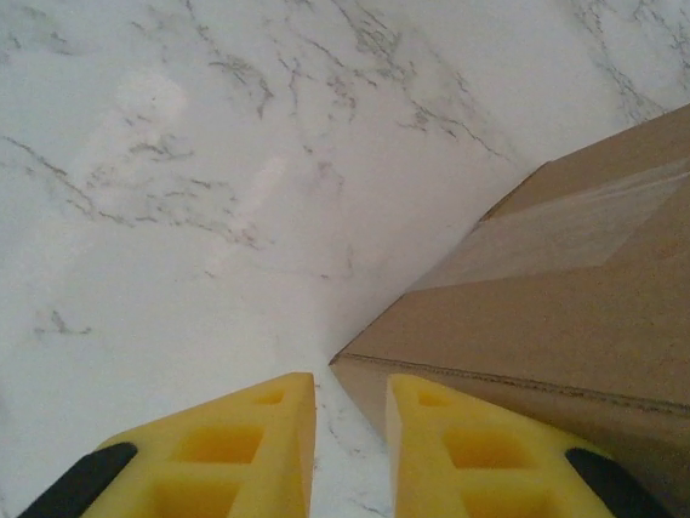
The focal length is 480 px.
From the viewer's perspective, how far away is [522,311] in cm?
10.6

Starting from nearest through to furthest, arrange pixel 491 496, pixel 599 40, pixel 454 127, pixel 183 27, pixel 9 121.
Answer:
1. pixel 491 496
2. pixel 9 121
3. pixel 183 27
4. pixel 454 127
5. pixel 599 40

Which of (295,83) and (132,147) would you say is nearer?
(132,147)

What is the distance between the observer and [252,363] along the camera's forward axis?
0.159 metres

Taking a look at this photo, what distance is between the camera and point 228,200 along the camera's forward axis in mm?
163

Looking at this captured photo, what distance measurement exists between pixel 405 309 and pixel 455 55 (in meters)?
0.114

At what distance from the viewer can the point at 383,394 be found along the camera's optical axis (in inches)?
5.29

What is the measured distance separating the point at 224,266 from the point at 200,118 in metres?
0.052

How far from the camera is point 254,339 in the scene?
0.160m

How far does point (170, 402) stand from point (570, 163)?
0.171 metres

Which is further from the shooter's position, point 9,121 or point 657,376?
point 9,121

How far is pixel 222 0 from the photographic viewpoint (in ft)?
0.557

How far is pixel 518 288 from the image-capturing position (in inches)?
4.70

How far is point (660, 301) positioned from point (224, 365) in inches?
4.88

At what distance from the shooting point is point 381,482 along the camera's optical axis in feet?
0.555

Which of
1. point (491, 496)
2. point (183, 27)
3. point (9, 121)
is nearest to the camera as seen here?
point (491, 496)

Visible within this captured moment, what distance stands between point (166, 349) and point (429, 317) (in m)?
0.083

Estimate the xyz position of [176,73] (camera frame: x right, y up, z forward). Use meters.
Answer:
(-0.058, 0.064, 0.162)

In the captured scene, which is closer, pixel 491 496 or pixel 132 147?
pixel 491 496

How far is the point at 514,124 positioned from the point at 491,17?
0.050 m

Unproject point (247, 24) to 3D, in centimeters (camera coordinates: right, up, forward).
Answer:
(-3.6, 8.6, 17.2)

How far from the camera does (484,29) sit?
0.207 metres

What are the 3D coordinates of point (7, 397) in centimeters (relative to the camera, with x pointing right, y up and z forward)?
(-9.7, -4.0, 13.6)
